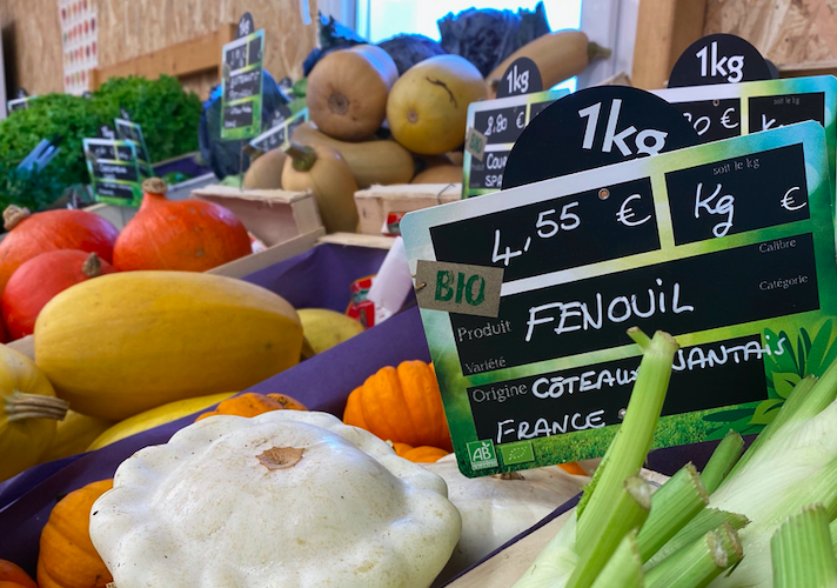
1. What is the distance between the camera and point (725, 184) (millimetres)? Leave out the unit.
635
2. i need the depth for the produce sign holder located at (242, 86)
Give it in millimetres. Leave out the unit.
1552
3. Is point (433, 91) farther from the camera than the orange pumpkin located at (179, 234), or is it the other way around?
point (433, 91)
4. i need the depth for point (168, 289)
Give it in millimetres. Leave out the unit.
942
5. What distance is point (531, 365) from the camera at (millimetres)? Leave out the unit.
658
